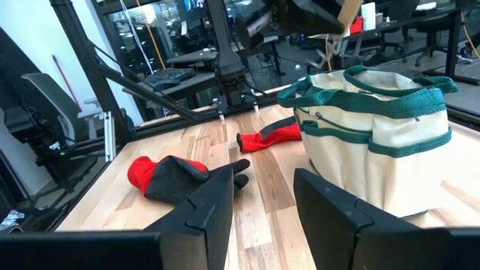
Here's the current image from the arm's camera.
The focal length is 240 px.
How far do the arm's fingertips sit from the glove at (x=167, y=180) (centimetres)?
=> 35.1 centimetres
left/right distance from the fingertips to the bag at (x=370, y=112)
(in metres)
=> Right: 0.103 metres
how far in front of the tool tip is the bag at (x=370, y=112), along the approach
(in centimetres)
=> 11.3 centimetres
